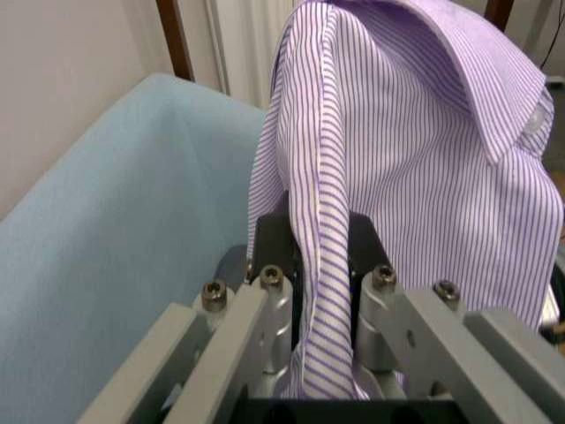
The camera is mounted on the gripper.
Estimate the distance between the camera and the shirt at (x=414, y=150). 173 mm
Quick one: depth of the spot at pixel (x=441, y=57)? 158 mm
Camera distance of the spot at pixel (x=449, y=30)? 146 mm
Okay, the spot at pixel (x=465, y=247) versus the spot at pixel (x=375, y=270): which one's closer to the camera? the spot at pixel (x=375, y=270)
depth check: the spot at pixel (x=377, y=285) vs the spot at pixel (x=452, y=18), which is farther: the spot at pixel (x=452, y=18)
